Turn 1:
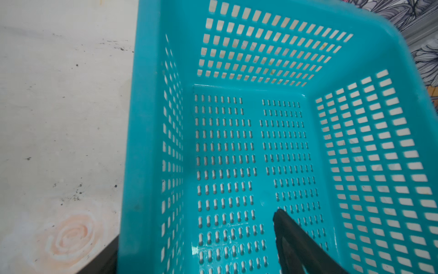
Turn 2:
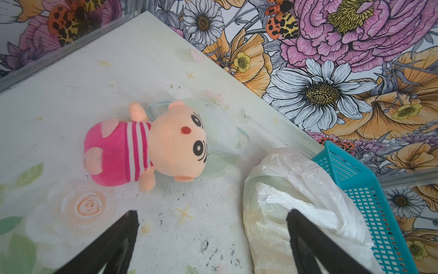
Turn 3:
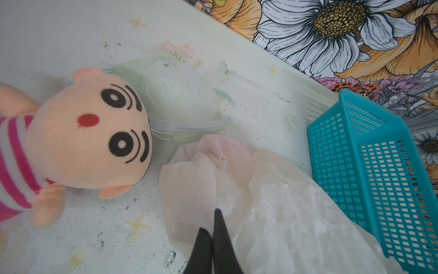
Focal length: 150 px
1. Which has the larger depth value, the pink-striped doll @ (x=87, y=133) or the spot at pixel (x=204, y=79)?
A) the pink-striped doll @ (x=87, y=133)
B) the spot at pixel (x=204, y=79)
B
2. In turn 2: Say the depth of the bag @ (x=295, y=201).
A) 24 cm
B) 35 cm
A
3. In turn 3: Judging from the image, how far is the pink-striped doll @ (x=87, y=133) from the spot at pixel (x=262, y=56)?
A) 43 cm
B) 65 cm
A
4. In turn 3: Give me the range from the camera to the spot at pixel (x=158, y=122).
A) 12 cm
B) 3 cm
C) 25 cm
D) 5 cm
C
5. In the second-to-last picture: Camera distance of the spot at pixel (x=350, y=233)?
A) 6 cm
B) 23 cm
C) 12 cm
B
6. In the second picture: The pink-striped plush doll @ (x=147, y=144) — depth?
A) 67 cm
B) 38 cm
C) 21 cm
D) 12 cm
C
